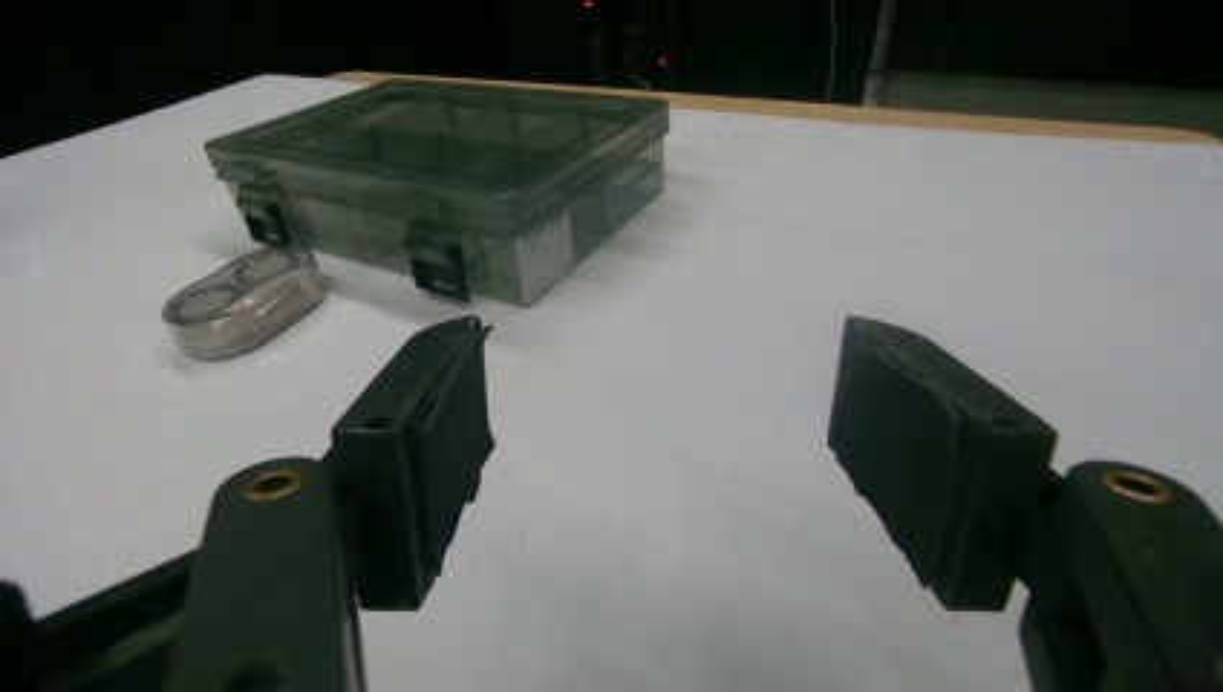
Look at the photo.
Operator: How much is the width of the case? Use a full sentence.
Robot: The breadth of the case is about 2.3 in.
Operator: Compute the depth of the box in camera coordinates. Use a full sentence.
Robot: The box is at a depth of 9.5 in.
